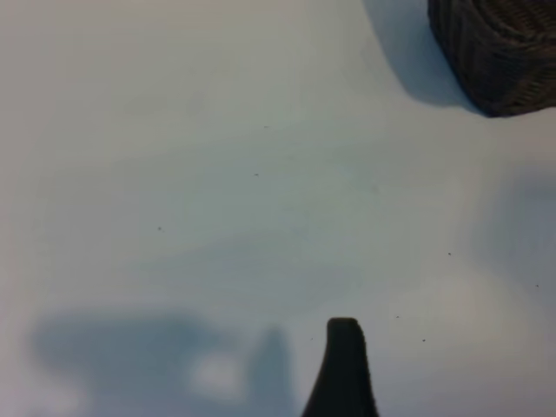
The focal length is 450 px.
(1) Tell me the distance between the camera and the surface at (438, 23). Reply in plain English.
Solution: Roughly 39.0 centimeters.
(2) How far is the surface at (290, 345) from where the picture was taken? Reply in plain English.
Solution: Estimated at 30.1 centimeters.
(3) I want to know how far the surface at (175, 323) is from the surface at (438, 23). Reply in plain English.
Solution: roughly 32.4 centimeters
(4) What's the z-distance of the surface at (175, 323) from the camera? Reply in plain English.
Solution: About 30.9 centimeters.
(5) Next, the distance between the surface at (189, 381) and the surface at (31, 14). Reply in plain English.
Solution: It's about 39.7 centimeters.
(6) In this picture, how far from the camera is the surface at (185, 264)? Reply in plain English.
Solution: The depth is 32.9 centimeters.
